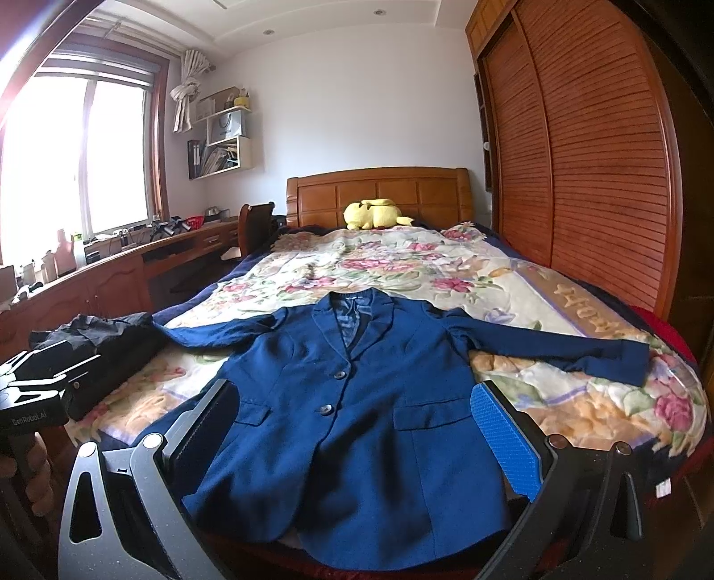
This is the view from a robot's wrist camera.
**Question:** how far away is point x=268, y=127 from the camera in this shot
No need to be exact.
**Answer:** 6 ft

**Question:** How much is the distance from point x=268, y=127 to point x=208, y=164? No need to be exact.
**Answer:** 2 ft

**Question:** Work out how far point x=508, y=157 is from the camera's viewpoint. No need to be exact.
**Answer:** 4 ft

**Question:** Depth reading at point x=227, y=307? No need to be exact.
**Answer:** 3 ft

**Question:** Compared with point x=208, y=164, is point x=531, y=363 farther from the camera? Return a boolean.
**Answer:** False

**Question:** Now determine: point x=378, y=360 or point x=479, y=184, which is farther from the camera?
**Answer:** Point x=479, y=184

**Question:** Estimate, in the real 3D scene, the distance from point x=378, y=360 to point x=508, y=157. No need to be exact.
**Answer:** 5 ft

